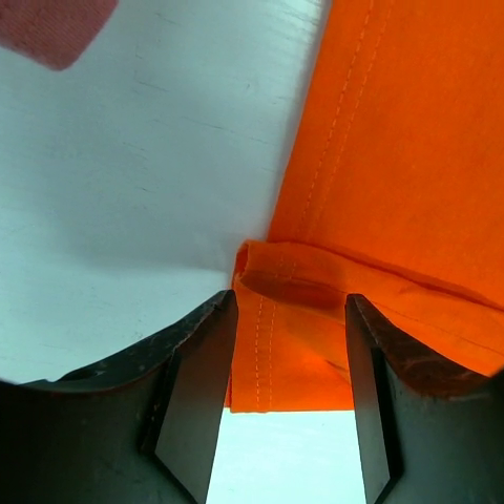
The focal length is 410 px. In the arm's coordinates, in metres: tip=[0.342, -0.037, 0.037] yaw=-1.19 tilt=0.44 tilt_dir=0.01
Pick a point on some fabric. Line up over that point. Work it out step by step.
Fabric: pixel (51, 32)
Where the gripper would land: (286, 290)
Offset right in the picture ≈ -0.052 m
Offset up in the picture ≈ 0.086 m
Picture right, in the arm's axes = (cos(yaw), sin(yaw)) = (cos(-1.19), sin(-1.19)) = (0.372, -0.928)
Picture up, in the arm's axes = (-sin(yaw), cos(yaw)) = (0.928, 0.372)
Move = offset right × picture right + offset up × picture up = -0.052 × (0.372, -0.928) + 0.086 × (0.928, 0.372) = (0.060, 0.080) m
Goal = tip + move = (0.342, -0.037) + (0.060, 0.080) = (0.402, 0.043) m
Length of the move = √(0.060² + 0.080²) = 0.100 m
Lined up before moving (within 0.02 m)? 0.100 ≥ 0.02, so no
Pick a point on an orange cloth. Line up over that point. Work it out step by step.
Orange cloth: pixel (464, 189)
Where the gripper would land: (286, 290)
Offset right in the picture ≈ 0.071 m
Offset up in the picture ≈ 0.033 m
Picture right, in the arm's axes = (cos(yaw), sin(yaw)) = (cos(-1.19), sin(-1.19)) = (0.372, -0.928)
Picture up, in the arm's axes = (-sin(yaw), cos(yaw)) = (0.928, 0.372)
Move = offset right × picture right + offset up × picture up = 0.071 × (0.372, -0.928) + 0.033 × (0.928, 0.372) = (0.057, -0.054) m
Goal = tip + move = (0.342, -0.037) + (0.057, -0.054) = (0.399, -0.091) m
Length of the move = √(0.057² + (-0.054)²) = 0.079 m
Lined up before moving (within 0.02 m)? 0.079 ≥ 0.02, so no
